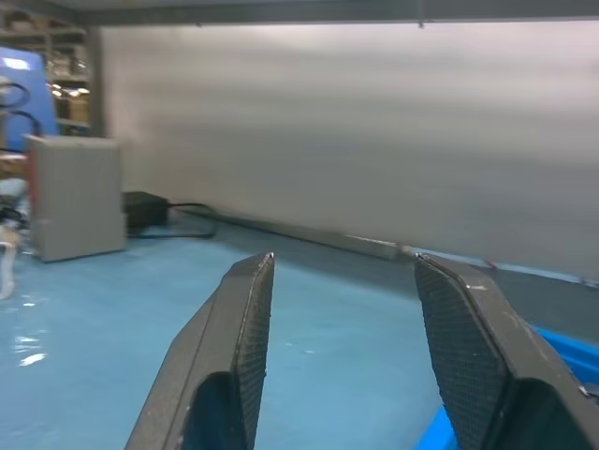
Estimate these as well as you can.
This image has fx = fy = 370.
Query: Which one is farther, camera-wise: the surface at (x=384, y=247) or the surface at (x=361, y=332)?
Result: surface at (x=384, y=247)
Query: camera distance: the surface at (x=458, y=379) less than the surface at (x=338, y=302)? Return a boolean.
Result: true
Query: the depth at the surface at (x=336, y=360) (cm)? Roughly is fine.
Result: 37
